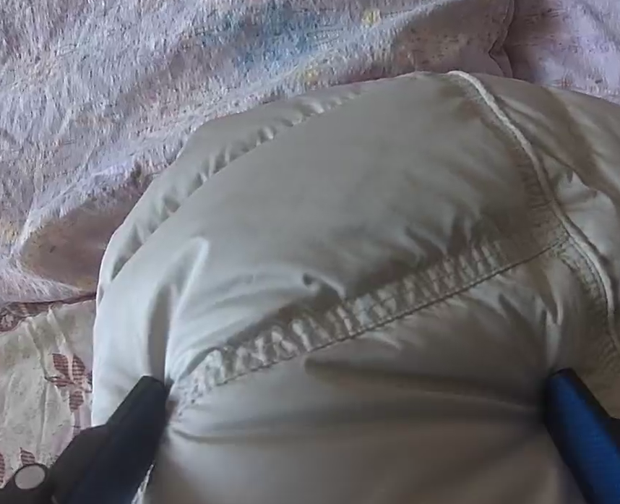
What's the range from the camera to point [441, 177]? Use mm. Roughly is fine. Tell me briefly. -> It's 109 millimeters away.
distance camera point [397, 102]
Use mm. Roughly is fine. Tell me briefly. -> Looks like 129 millimeters.
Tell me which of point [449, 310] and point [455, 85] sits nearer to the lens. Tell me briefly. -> Point [449, 310] is closer to the camera.
